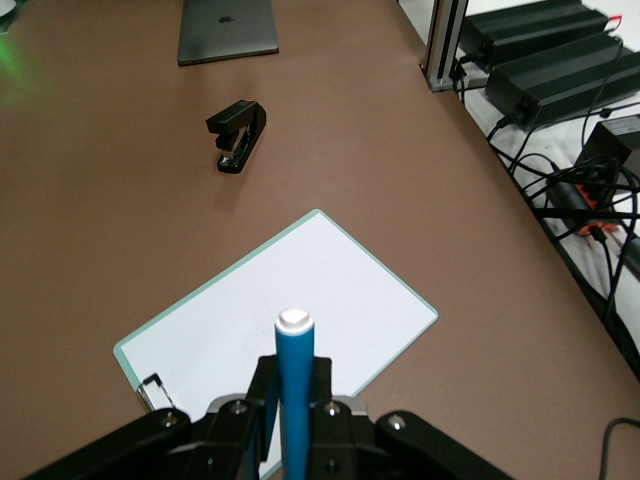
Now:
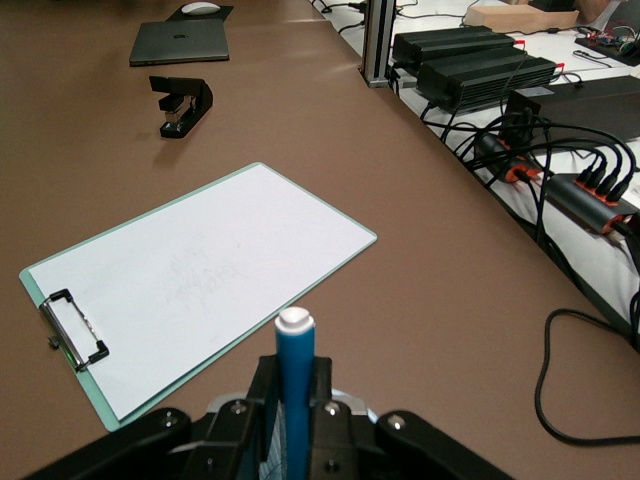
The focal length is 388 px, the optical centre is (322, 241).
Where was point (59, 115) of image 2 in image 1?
[119, 142]
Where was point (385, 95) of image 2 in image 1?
[449, 105]
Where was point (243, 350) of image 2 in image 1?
hidden
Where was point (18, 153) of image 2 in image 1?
[90, 195]
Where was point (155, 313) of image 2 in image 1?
hidden
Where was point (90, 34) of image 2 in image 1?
[134, 17]
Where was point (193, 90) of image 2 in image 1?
[247, 119]
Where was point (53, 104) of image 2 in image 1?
[112, 126]
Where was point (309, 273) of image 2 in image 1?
[371, 360]
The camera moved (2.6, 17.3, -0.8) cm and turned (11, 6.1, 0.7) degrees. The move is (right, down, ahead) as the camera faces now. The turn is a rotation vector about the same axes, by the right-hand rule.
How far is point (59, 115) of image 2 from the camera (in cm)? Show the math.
Same point in image 1: (119, 142)
Lens distortion: small
Corrected for the turn = (119, 142) rotated by (-11, -6.1, -0.7) degrees = (69, 218)
Disparity in y = 218 - 115 = 103 px
Pixels from centre = 218 - 241 = -23 px
Depth = (focal length · move down - pixels from centre · move ahead) / disparity = (388 · 17.3 - (-23) · (-0.8)) / 103 = (6712.4 - 18.4) / 103 = 6694 / 103 = 65.0 cm
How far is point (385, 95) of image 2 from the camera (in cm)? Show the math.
Same point in image 1: (449, 105)
Lens distortion: small
Corrected for the turn = (449, 105) rotated by (-11, -6.1, -0.7) degrees = (399, 186)
Disparity in y = 186 - 95 = 91 px
Pixels from centre = 186 - 241 = -55 px
Depth = (focal length · move down - pixels from centre · move ahead) / disparity = (388 · 17.3 - (-55) · (-0.8)) / 91 = (6712.4 - 44) / 91 = 6668.4 / 91 = 73.3 cm
